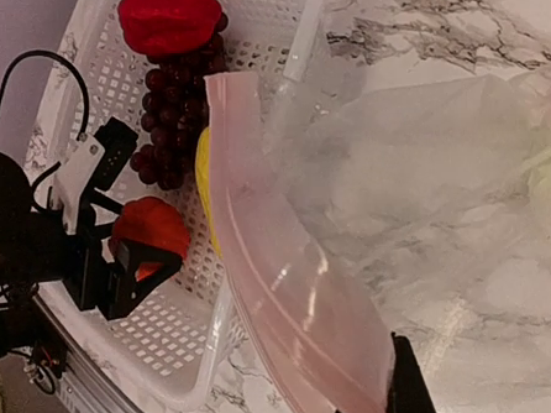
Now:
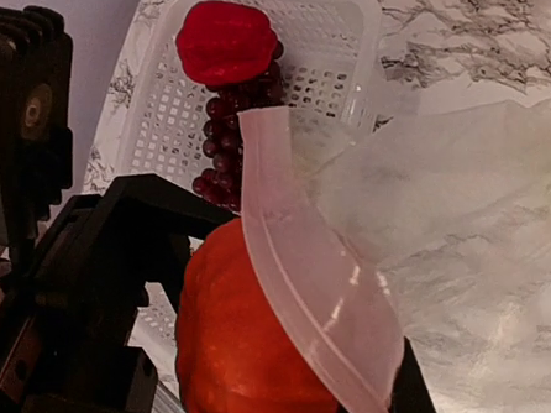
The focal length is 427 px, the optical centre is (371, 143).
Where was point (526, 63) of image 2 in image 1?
[477, 43]
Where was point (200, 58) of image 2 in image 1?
[142, 27]
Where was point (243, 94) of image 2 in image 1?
[184, 66]
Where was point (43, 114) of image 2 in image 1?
moved
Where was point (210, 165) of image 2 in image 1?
[148, 140]
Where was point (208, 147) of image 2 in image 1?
[146, 121]
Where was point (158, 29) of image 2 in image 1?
out of view
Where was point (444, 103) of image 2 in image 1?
[389, 80]
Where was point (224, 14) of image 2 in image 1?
out of view
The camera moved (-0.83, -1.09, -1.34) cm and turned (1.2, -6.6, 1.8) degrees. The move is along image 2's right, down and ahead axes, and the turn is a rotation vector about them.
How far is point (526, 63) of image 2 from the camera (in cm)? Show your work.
In image 1: (477, 43)
Lens distortion: too large to triangulate
Depth by eye ~ 33.0 cm
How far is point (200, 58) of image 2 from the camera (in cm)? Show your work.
In image 1: (142, 27)
Lens distortion: too large to triangulate
Depth by eye ~ 35.3 cm
